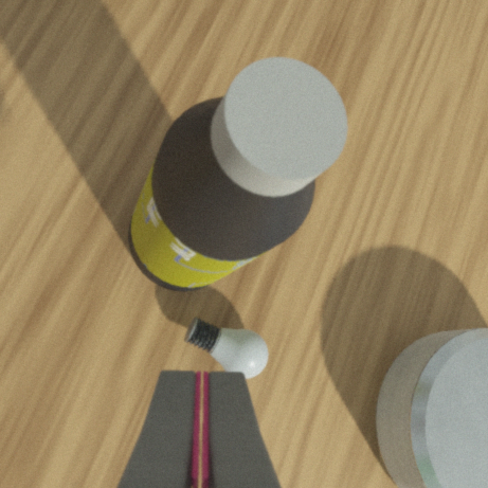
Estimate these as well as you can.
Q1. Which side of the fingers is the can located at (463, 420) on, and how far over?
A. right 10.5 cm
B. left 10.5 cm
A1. A

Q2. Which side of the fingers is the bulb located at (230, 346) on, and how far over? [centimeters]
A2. Right 1.1 cm

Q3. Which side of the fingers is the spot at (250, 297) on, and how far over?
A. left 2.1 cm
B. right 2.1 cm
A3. B

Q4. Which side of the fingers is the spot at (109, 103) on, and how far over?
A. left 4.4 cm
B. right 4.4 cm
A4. A

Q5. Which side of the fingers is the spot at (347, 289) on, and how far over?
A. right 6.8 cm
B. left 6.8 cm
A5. A

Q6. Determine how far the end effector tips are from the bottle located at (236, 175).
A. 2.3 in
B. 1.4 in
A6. A

